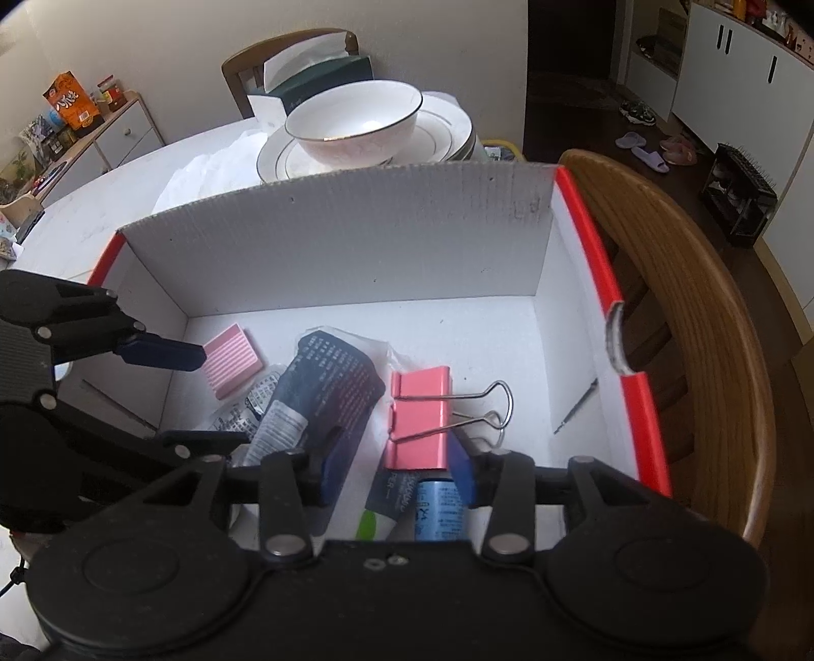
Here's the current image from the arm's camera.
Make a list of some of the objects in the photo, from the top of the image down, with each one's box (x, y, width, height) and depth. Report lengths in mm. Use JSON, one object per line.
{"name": "wooden chair", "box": [221, 28, 138, 90], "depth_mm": 842}
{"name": "green tissue box", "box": [268, 55, 105, 59], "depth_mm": 372}
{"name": "white bowl", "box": [285, 80, 138, 89], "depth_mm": 301}
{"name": "white plate", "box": [421, 93, 54, 67], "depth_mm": 310}
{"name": "white plate", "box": [257, 108, 199, 75], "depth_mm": 327}
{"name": "slipper", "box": [615, 132, 32, 17], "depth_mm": 1592}
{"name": "slipper", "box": [659, 134, 36, 17], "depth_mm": 1513}
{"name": "slipper", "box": [663, 143, 34, 23], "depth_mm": 1466}
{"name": "slipper", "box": [631, 147, 39, 27], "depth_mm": 1477}
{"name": "wooden chair", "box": [560, 150, 215, 397], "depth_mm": 246}
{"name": "white cardboard box", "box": [59, 163, 611, 332], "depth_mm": 238}
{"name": "pink ridged eraser", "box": [202, 324, 61, 76], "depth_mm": 260}
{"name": "pink binder clip", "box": [385, 366, 128, 104], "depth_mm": 179}
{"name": "blue battery", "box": [415, 479, 49, 62], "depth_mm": 171}

